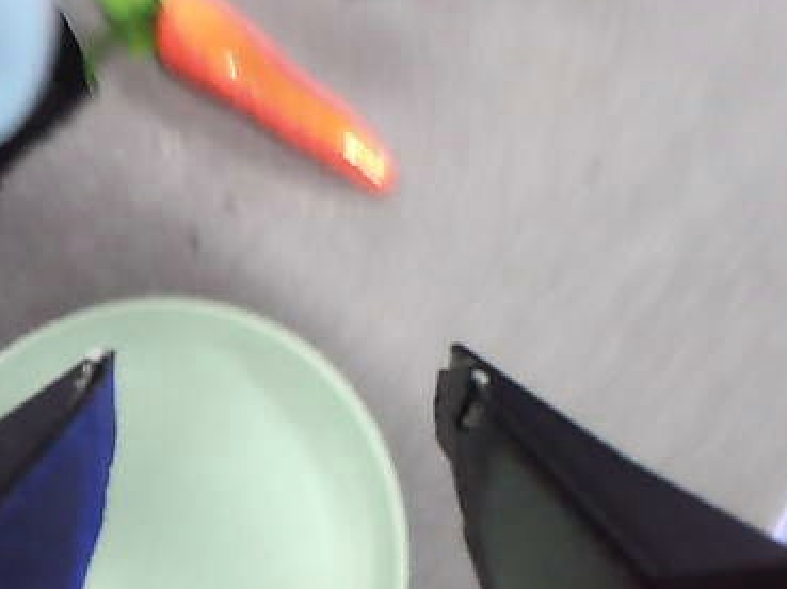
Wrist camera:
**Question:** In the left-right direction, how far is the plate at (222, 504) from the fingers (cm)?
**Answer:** 2.3 cm left or so.

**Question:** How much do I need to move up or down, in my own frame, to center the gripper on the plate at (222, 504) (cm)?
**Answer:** Roughly 17.7 cm down.

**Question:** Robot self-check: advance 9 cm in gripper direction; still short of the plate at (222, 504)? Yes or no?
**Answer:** Yes.

